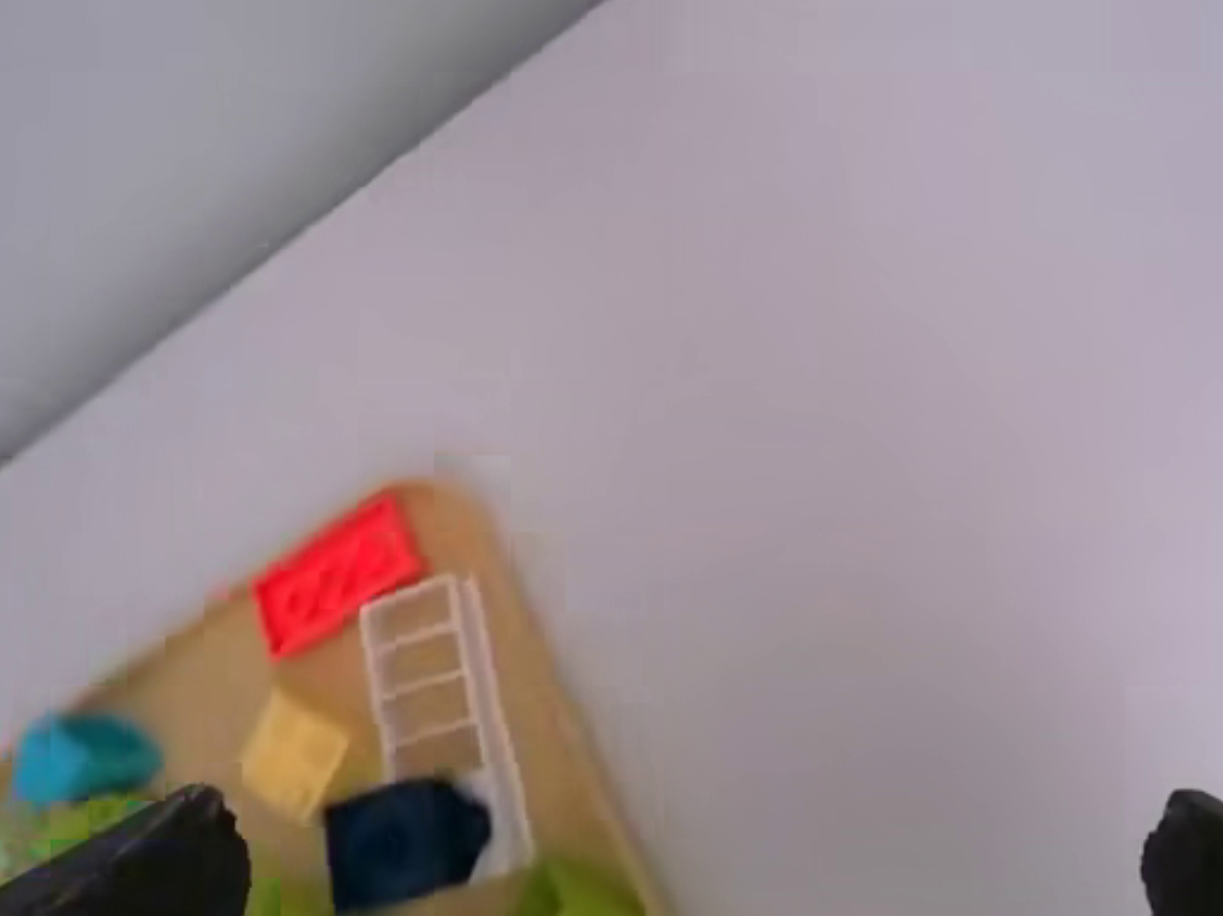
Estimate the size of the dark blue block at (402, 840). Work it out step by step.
Physical span ~ 4.7 cm
Opposite edges: (330, 859), (488, 819)
Span in the image = sqrt((488 - 330)**2 + (859 - 819)**2) = 163 px
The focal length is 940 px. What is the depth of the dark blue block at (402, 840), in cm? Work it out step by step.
Distance from the camera = focal length * physical span / span in the image = 940 * 4.7 / 163 = 27.1 cm
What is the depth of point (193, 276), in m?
0.413
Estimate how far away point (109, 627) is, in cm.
38.3
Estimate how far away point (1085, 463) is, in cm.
26.6
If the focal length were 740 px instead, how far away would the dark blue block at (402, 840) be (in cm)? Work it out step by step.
Distance from the camera = focal length * physical span / span in the image = 740 * 4.7 / 163 = 21.3 cm
